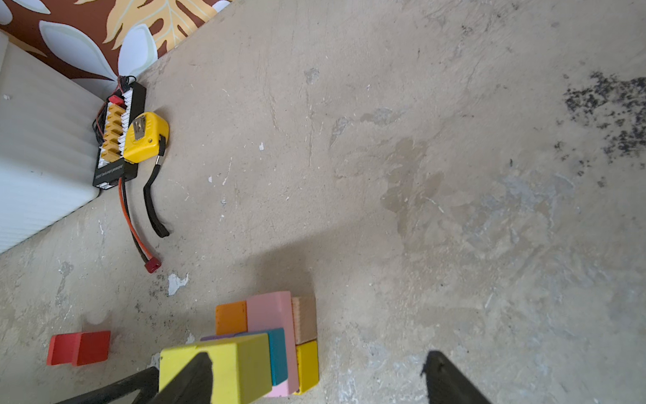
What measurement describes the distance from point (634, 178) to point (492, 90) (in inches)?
3.83

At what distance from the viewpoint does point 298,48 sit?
1.017 feet

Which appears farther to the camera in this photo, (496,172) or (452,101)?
(452,101)

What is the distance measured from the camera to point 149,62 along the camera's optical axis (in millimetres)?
467

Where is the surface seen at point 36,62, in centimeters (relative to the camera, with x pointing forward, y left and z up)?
(36.1, 37.3, 16.9)

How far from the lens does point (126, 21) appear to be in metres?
0.409

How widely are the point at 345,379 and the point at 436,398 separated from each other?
13.7cm

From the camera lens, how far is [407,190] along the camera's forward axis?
22.2 cm

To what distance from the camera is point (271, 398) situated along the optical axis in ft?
0.729

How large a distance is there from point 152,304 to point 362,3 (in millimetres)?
369

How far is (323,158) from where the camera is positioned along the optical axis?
260mm

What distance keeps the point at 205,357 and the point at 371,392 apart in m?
0.150

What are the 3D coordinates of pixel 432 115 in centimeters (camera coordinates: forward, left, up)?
(22.9, -8.7, 6.4)

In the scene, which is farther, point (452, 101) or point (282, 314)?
point (452, 101)

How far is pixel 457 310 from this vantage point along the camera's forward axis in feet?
0.615

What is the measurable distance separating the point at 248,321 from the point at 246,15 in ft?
1.148

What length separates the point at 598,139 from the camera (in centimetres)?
18.2

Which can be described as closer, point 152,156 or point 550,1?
point 550,1

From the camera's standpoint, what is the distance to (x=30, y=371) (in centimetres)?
36.3

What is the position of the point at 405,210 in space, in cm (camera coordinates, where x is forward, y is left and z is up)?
(21.8, -6.3, -0.7)

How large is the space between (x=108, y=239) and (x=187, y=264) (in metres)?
0.155

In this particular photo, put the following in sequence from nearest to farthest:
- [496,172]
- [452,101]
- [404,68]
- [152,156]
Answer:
[496,172], [452,101], [404,68], [152,156]

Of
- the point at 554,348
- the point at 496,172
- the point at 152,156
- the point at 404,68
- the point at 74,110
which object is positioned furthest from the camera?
the point at 74,110
